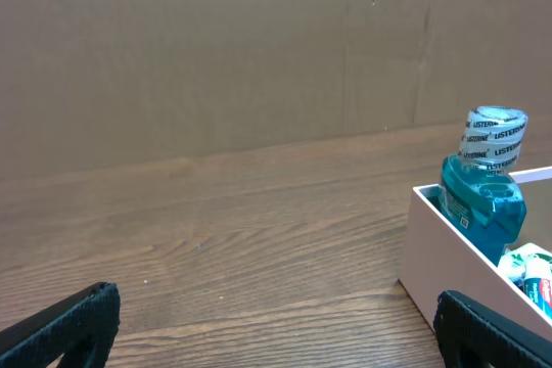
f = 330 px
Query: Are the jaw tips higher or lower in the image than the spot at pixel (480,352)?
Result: In the image, the jaw tips appear higher than the spot at pixel (480,352).
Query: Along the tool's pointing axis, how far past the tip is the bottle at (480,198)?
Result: About 10.9 cm, forward only.
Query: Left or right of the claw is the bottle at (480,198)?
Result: Right!
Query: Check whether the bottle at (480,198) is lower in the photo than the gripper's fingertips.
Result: No.
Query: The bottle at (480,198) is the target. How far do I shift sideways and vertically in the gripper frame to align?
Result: Go 12.7 cm to the right and 2.5 cm down.
